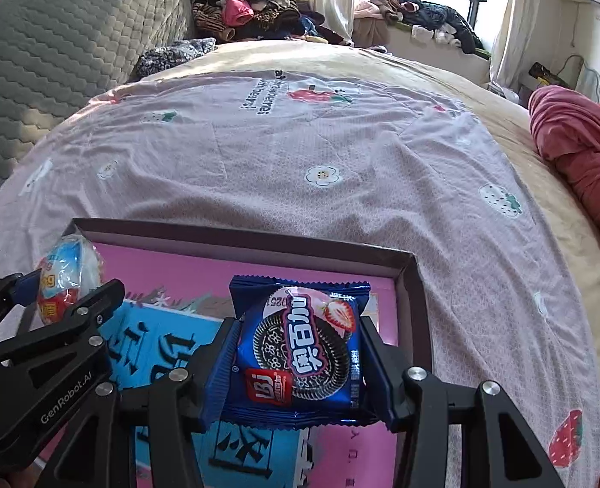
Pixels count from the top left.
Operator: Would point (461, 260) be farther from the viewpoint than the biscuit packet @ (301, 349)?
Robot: Yes.
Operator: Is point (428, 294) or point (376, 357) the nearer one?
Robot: Point (376, 357).
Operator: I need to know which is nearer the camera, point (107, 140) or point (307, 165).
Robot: Point (307, 165).
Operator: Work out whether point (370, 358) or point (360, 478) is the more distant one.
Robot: Point (360, 478).
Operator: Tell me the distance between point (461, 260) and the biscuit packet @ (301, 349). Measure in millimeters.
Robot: About 182mm.
